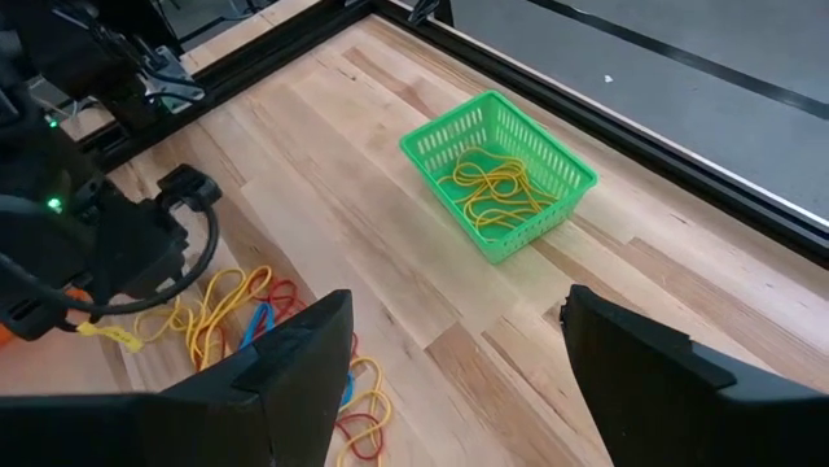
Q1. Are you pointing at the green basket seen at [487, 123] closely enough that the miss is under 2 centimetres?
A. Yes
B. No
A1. B

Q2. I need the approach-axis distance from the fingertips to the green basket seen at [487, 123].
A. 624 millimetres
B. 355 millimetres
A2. B

